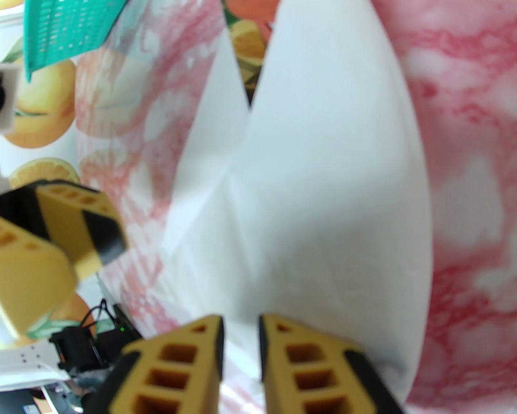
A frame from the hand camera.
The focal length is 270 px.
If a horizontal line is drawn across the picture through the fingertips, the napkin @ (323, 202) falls above it.
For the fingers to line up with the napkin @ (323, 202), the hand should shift 2.1 centimetres right.
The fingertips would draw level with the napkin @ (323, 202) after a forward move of 1.0 centimetres.
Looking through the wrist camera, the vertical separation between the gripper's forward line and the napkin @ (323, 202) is 4.7 centimetres up.
